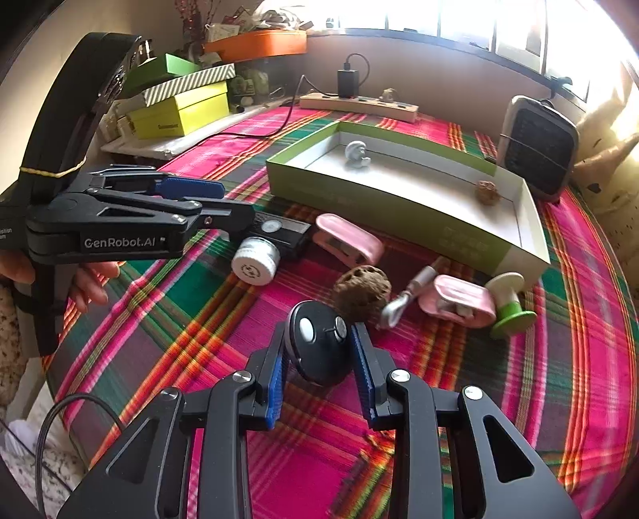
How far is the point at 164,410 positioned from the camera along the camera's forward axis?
56mm

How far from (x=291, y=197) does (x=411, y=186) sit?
122 mm

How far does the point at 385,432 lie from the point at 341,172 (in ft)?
0.772

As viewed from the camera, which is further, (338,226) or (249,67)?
(249,67)

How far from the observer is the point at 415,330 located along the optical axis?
13.3 cm

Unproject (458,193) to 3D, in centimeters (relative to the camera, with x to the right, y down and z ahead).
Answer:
(15.0, -7.9, 22.2)

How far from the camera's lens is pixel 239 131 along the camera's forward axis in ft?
1.212

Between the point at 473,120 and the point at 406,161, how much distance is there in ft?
1.318

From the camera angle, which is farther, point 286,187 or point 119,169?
point 286,187

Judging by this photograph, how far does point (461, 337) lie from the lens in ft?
0.418

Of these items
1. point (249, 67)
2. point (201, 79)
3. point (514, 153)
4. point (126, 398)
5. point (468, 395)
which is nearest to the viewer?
point (468, 395)

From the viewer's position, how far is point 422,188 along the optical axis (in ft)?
0.744

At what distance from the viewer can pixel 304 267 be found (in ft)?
0.548

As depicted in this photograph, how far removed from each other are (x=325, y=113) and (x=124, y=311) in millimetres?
478

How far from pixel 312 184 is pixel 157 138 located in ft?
1.725

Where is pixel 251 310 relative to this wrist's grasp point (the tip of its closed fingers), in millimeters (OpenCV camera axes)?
(-42, -10, 17)

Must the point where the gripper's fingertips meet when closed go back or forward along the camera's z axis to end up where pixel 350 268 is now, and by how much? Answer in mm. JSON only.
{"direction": "forward", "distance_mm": 36}

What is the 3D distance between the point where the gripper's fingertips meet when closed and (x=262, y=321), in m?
0.036

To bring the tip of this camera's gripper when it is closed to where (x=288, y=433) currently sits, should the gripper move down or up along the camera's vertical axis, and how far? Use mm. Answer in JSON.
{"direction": "down", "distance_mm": 44}

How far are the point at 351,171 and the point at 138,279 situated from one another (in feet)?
0.765

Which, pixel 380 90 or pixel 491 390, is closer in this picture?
pixel 491 390

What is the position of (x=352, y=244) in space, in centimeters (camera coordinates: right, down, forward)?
(2.1, -1.5, 14.9)

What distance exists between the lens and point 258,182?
24.3 centimetres

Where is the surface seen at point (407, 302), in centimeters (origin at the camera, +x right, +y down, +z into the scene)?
(5.3, 2.0, 13.7)

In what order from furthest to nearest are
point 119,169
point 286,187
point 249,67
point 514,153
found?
point 249,67 > point 514,153 > point 286,187 > point 119,169

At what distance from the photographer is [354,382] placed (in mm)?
116

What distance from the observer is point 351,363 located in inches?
4.42
